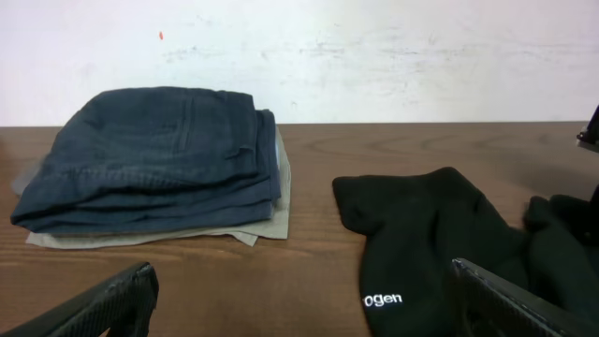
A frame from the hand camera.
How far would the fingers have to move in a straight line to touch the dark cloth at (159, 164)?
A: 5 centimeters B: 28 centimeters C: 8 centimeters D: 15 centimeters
B
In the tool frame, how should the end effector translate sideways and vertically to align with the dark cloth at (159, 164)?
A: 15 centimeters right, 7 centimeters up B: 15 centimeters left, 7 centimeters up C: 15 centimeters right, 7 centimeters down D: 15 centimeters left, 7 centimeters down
D
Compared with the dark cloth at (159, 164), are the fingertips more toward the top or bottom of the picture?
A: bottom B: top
A
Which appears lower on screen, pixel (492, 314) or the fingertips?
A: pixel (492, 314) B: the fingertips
A
